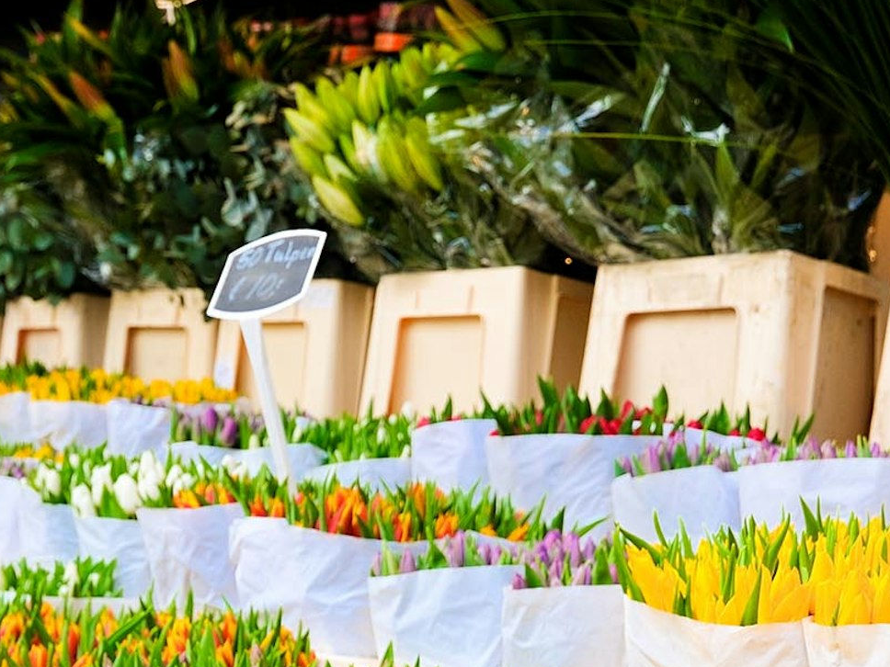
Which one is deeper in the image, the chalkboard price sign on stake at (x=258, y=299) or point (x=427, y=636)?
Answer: The chalkboard price sign on stake at (x=258, y=299).
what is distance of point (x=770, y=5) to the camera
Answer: About 11.0 ft.
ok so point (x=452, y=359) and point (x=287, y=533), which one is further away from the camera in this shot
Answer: Point (x=452, y=359).
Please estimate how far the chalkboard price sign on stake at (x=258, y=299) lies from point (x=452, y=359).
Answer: About 3.3 ft.
